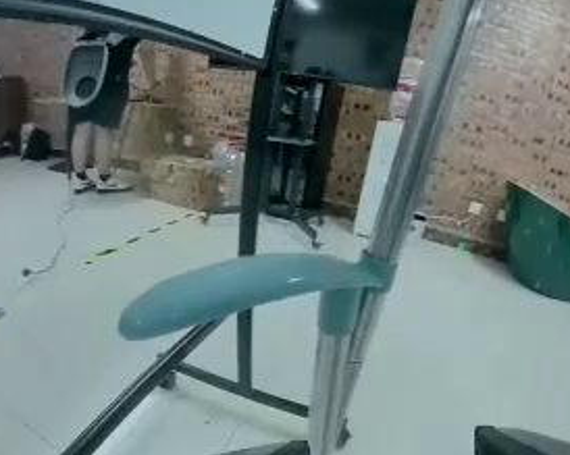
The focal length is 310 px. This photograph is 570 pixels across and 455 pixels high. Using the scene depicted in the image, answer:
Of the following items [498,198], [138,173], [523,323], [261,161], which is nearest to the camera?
[261,161]

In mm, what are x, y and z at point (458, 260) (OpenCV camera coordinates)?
(1251, 216, 2025)

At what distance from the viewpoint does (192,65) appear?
2.809m

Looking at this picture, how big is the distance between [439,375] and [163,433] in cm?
89.5

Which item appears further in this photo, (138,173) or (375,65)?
(138,173)

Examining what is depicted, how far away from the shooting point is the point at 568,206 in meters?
1.809

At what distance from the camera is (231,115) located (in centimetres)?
278.1

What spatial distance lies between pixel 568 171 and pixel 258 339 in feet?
8.149

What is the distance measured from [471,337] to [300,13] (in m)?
1.956

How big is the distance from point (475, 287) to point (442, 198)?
0.879m

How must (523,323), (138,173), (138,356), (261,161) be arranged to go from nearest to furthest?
(261,161) → (138,356) → (523,323) → (138,173)

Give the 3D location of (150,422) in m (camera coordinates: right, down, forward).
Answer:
(-0.379, 0.481, 0.732)

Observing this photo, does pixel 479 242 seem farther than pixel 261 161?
Yes

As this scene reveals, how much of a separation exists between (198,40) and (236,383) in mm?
732

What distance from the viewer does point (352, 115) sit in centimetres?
237.9

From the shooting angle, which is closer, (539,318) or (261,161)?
(261,161)

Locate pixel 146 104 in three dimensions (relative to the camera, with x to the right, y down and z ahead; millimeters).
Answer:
(-1231, -1072, 2787)

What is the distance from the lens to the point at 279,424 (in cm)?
74.5

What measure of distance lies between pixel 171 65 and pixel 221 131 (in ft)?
2.716

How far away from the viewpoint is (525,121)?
6.053ft

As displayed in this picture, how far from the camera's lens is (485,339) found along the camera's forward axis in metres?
1.122

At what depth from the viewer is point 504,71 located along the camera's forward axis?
6.010ft

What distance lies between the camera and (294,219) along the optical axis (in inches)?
83.27
